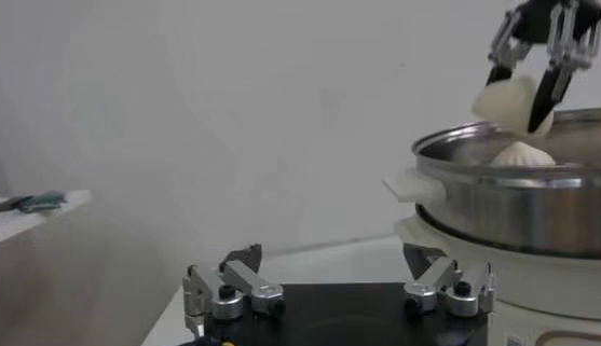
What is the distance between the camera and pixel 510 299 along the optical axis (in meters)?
0.300

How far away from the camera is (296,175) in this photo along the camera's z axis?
0.697 meters

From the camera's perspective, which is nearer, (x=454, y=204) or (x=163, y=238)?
(x=454, y=204)

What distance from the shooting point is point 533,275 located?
280 millimetres

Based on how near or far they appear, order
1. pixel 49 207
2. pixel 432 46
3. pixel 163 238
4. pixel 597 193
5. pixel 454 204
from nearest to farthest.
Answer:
pixel 597 193
pixel 454 204
pixel 49 207
pixel 432 46
pixel 163 238

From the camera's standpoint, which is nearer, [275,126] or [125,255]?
[275,126]

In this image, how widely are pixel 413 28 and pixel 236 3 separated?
0.321m

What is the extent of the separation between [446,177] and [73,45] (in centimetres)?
68.8

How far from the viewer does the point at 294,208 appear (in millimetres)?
712

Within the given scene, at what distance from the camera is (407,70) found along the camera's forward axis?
643 mm

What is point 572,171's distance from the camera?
24.3 cm

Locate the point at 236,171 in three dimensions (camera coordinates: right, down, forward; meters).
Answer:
(-0.124, -0.002, 0.700)

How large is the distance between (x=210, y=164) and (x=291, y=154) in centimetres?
15.9

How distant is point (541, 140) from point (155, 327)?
62.9 cm

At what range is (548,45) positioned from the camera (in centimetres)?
31.0

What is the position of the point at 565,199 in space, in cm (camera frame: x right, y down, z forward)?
(19.4, 2.0, 24.9)

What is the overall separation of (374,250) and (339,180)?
0.489ft

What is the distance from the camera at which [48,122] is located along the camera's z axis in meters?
0.691

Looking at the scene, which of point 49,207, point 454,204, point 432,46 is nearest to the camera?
point 454,204

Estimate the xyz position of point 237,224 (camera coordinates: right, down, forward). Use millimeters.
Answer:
(-126, 104, 723)

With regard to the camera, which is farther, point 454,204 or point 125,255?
point 125,255

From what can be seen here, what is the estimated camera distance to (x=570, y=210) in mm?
250

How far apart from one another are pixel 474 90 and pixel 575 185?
0.453 metres
